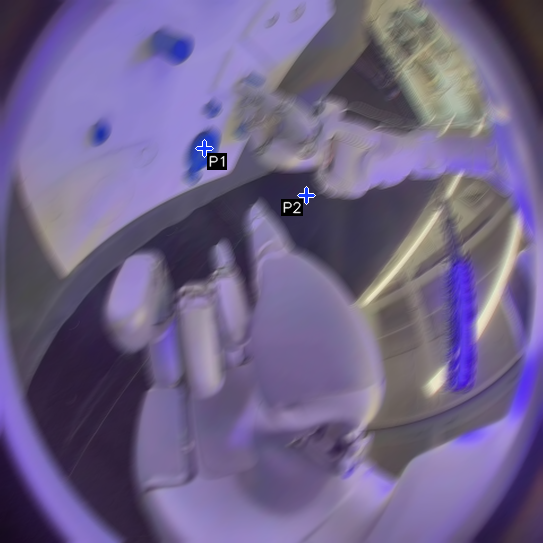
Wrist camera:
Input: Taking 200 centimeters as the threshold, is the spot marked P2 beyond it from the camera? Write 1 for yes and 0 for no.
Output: 0
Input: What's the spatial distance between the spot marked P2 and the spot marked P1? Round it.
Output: 87 centimeters
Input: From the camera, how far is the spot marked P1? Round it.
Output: 20 centimeters
